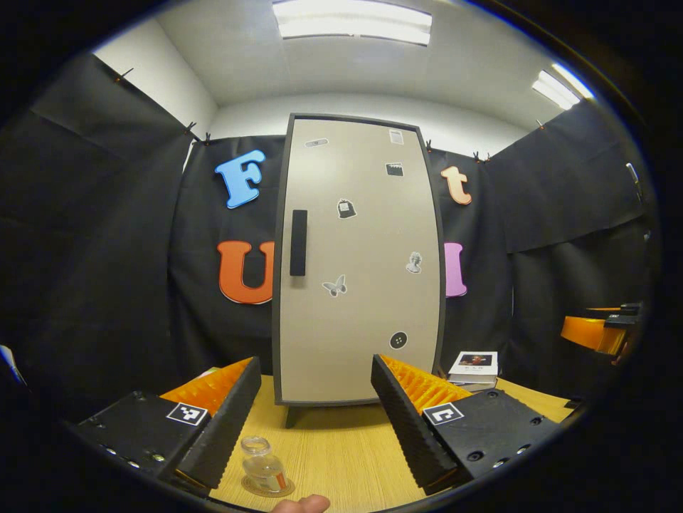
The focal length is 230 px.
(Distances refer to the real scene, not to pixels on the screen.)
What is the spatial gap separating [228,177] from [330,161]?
2.239 ft

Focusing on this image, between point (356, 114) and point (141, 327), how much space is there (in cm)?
209.0

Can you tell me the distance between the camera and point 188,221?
85.4 centimetres

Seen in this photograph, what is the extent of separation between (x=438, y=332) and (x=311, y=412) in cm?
46.9

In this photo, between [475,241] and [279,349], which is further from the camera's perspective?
[475,241]

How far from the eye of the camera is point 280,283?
1.452ft

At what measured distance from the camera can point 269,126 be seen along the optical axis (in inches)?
57.93

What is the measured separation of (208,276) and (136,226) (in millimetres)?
405

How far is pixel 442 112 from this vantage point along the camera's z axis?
56.08 inches

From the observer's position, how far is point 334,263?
0.466 meters

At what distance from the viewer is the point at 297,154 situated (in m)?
0.485

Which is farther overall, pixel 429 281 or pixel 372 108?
pixel 372 108

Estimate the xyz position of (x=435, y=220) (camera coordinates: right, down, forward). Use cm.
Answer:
(22.9, -9.9, 51.5)

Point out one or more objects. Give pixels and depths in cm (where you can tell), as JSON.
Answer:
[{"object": "tall beige cabinet", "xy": [357, 263], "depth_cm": 47.4}, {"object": "dark handle", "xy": [299, 242], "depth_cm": 44.9}, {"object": "round coaster", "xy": [285, 491]}, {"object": "small clear glass bottle", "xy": [262, 467]}]

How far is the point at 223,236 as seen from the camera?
2.880ft

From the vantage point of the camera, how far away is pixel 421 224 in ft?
1.667

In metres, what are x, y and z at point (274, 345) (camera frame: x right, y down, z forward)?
(-0.134, 0.210, 0.421)

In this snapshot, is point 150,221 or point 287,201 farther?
point 150,221
